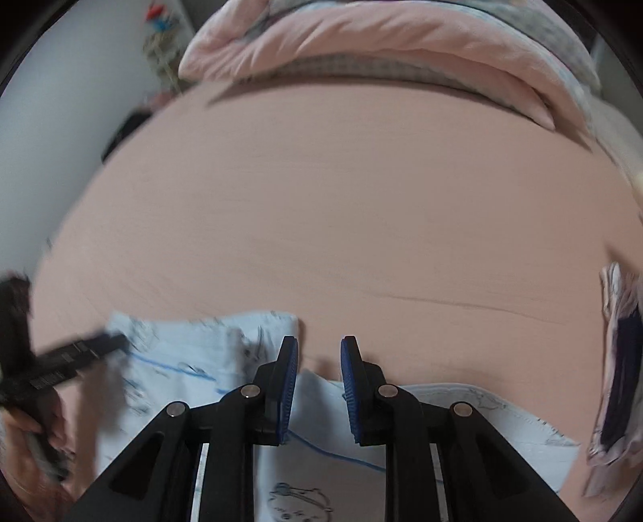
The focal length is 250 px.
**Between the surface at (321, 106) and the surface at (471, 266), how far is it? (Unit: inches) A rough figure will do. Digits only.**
14

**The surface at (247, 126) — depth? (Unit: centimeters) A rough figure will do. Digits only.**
37

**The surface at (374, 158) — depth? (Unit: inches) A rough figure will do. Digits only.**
10

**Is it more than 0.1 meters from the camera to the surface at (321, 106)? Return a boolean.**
True

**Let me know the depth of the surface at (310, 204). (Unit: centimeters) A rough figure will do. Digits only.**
23

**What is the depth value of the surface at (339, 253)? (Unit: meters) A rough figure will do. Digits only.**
0.19

